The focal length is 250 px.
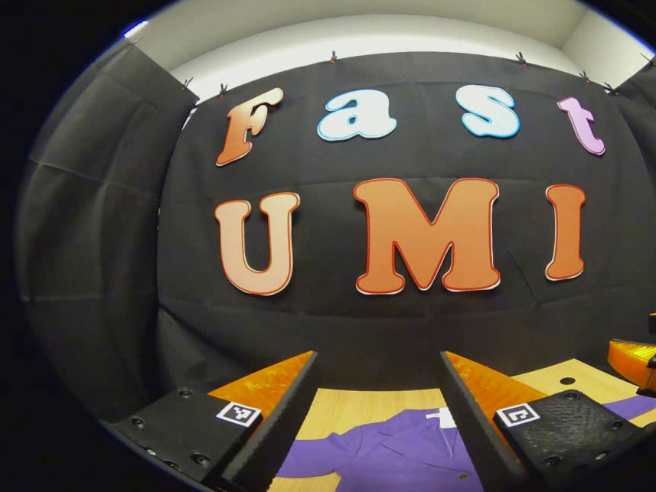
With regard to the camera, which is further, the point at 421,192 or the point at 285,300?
the point at 285,300

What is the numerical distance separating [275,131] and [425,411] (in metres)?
1.104

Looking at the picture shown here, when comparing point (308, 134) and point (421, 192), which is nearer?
point (421, 192)

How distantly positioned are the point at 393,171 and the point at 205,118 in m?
0.895

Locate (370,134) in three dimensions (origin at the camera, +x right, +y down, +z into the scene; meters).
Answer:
(0.115, -0.385, 0.663)

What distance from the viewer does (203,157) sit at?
843mm

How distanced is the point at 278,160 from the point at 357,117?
297mm

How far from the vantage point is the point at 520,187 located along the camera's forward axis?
500 millimetres

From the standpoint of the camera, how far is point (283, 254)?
71.9cm

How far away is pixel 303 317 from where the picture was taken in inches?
27.73

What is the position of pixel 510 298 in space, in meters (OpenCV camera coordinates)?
(0.491, 0.165, 0.517)

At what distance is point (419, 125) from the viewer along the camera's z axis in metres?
0.614

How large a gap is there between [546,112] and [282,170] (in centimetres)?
93.7

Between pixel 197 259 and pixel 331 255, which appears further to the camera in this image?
pixel 197 259

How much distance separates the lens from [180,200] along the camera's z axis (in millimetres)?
855

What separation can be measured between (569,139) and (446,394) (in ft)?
3.056

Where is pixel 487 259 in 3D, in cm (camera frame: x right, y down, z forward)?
(40.9, 3.8, 53.6)

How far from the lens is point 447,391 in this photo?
0.344 feet

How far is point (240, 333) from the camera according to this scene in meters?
0.767

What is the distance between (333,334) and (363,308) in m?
0.135

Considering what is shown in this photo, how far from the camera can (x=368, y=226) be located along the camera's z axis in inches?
25.43
